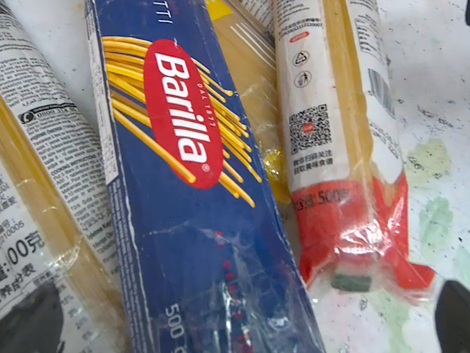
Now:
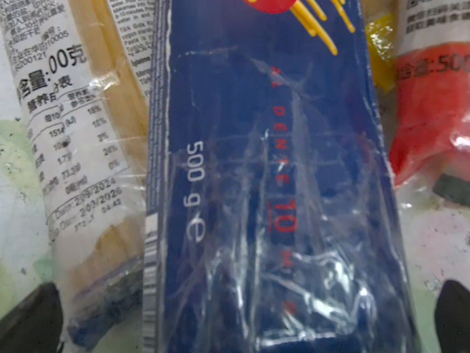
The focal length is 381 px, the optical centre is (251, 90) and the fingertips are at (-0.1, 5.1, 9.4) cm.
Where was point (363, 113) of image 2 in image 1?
[279, 245]
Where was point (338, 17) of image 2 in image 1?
[249, 174]
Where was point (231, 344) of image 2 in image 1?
out of view
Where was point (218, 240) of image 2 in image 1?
out of view
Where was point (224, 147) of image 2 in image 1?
[195, 304]
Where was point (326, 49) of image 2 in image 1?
[247, 205]
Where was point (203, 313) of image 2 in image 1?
out of view
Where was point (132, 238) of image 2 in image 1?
out of view
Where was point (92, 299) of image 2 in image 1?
out of view
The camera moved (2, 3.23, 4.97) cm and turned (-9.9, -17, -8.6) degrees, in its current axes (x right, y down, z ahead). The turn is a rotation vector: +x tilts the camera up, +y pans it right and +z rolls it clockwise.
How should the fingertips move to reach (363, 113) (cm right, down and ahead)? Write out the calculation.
In image 1: (279, 245)
Lens distortion: small, but non-square pixels can throw off triangulation
Estimated depth: about 10.9 cm
Right of the camera = (x - centre x) * depth / focal length = (363 - 251) * 10.9 / 381 = 3.2 cm
Down from the camera = (y - centre y) * depth / focal length = (113 - 90) * 10.9 / 381 = 0.7 cm
Offset = (right, down, depth) - fingertips = (3.2, 0.7, 10.9) - (-0.1, 5.1, 9.4) = (3.3, -4.4, 1.5) cm
Between the fingers? no
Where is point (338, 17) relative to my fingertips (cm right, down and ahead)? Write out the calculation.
In image 1: (249, 174)
Lens distortion: small, but non-square pixels can throw off triangulation
Estimated depth: about 12.3 cm
Right of the camera: about 2.8 cm
Down from the camera: about -2.2 cm
Offset = (right, down, depth) - fingertips = (2.8, -2.2, 12.3) - (-0.1, 5.1, 9.4) = (2.9, -7.3, 2.9) cm
Between the fingers? no
